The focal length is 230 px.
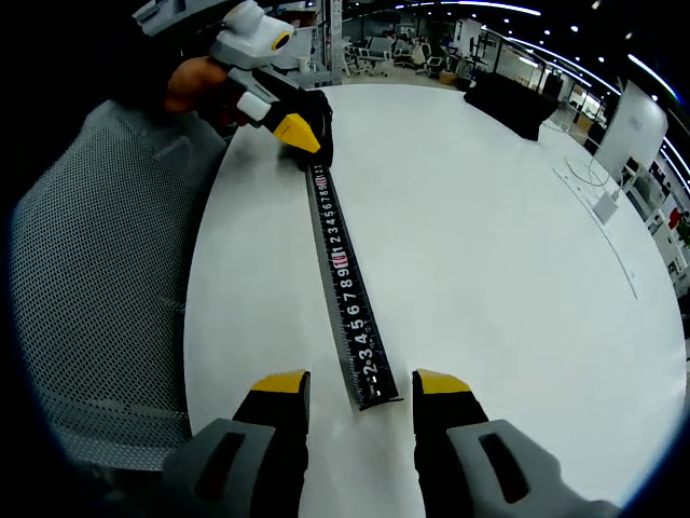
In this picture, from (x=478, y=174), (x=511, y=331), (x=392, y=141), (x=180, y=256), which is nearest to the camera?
(x=511, y=331)

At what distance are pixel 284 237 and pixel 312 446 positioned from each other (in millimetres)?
168

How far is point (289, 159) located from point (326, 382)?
26.0 cm

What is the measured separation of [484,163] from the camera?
272mm

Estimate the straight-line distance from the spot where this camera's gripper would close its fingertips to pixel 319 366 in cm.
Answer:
3.1

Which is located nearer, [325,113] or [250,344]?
[250,344]

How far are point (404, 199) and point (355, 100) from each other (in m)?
0.336

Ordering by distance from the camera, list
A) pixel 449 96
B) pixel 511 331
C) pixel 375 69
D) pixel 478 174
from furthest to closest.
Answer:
pixel 375 69, pixel 449 96, pixel 478 174, pixel 511 331

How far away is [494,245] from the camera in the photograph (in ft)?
0.631

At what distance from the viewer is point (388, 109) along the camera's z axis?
36.8 centimetres

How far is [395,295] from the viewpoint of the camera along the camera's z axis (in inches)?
6.60

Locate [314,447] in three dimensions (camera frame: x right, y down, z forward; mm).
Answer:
(-25, 116, 110)

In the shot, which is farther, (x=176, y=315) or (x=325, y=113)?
(x=325, y=113)

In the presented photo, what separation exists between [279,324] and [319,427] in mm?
78

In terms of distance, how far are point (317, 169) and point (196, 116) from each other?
0.249 metres

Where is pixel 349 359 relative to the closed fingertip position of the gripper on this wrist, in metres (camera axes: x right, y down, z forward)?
(-0.006, -0.005, 0.004)

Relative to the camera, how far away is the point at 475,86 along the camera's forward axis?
415mm

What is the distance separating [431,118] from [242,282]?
0.421 meters

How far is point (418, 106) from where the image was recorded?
39.0 cm

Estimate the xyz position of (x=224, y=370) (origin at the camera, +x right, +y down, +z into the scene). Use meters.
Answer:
(-0.094, 0.077, 0.135)

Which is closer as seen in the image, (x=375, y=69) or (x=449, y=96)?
(x=449, y=96)

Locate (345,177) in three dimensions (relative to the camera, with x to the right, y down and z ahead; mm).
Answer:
(-9, -97, 242)

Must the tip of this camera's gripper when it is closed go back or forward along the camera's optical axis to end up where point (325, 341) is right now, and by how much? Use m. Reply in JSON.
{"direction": "forward", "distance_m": 0.024}

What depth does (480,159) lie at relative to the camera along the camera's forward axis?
27.9cm

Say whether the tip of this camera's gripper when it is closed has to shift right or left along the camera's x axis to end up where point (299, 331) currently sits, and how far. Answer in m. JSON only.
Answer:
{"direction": "left", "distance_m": 0.042}

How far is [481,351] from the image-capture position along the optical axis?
5.57 inches

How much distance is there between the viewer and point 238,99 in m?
0.170
